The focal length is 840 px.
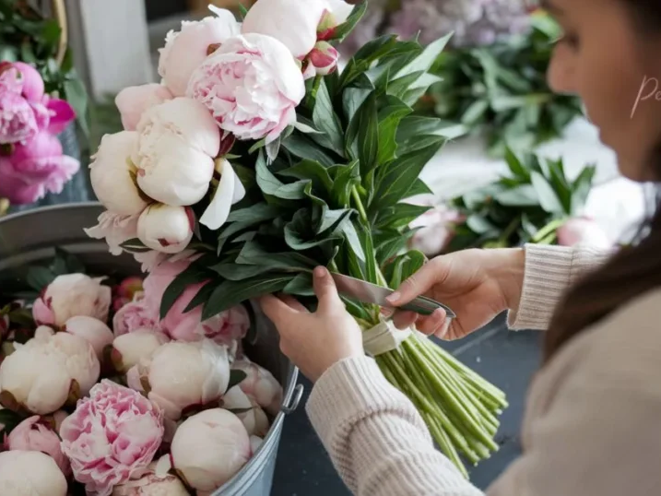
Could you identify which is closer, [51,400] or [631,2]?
[631,2]

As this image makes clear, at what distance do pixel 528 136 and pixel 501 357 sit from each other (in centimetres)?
51

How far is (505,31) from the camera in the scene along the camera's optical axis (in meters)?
1.41

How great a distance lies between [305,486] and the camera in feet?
2.69

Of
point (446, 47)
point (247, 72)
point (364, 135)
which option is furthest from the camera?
point (446, 47)

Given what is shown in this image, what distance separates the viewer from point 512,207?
109 centimetres

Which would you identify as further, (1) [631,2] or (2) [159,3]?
(2) [159,3]

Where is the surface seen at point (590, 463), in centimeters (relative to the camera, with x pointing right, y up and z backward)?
(13, -10, -41)

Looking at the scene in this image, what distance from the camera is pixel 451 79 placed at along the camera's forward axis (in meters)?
1.36

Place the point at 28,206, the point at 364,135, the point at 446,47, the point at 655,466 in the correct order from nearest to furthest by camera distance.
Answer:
the point at 655,466
the point at 364,135
the point at 28,206
the point at 446,47

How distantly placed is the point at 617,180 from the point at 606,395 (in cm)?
92

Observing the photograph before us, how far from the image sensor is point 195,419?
0.65 metres

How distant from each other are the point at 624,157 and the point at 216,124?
0.28 metres

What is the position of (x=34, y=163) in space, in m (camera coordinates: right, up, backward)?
(-0.29, 0.08, -0.82)

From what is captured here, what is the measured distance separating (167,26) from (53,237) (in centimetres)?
73

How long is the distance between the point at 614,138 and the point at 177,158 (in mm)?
286

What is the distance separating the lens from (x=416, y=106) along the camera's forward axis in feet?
4.43

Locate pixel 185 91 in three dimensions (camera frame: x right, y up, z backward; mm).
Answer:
(-108, 117, -629)

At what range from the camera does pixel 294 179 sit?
0.68 meters

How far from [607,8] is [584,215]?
2.18 feet

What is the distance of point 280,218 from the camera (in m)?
0.67

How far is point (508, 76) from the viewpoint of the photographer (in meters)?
1.36

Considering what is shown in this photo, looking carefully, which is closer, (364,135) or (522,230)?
(364,135)
